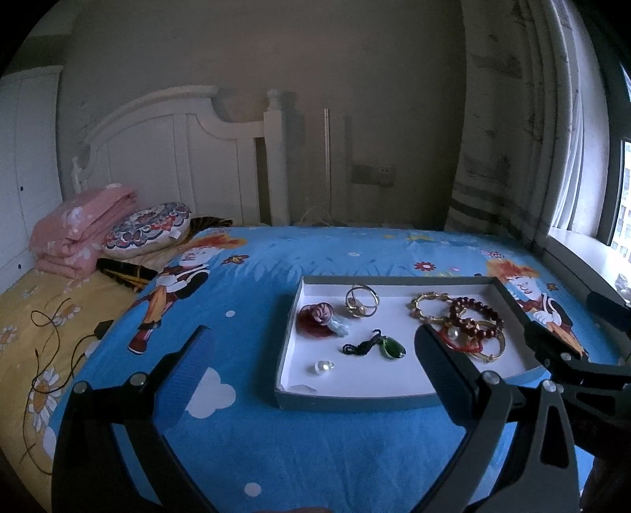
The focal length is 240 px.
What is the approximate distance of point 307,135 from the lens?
0.872m

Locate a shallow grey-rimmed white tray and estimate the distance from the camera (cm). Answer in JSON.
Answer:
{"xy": [347, 402], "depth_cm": 16.5}

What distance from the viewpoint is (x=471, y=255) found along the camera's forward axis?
42.3 centimetres

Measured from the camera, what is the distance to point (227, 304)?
31.5 centimetres

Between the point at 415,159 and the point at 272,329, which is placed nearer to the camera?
the point at 272,329

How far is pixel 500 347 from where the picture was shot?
0.214 metres

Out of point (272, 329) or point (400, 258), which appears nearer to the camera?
point (272, 329)

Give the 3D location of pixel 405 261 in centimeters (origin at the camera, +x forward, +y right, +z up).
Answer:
(41.0, 16.0, -0.2)

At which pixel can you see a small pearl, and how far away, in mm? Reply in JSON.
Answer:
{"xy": [322, 367], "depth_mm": 223}

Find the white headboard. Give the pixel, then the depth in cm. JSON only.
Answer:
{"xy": [177, 157], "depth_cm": 91.2}

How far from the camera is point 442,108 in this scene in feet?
2.450

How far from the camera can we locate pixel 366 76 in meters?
0.736

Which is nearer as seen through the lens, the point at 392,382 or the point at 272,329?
the point at 392,382

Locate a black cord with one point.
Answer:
(361, 348)

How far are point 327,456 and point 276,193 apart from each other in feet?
3.054

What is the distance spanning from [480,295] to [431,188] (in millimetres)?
744

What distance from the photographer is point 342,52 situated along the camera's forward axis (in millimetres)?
694

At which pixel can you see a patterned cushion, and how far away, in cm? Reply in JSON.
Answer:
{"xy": [148, 226], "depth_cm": 66.3}

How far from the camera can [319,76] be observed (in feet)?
2.477

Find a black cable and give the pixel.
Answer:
(58, 340)

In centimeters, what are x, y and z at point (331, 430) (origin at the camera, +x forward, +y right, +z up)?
(16.5, 1.4, -14.1)

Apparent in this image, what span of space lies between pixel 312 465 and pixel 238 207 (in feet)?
3.304

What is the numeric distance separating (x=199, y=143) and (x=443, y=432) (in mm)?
1157
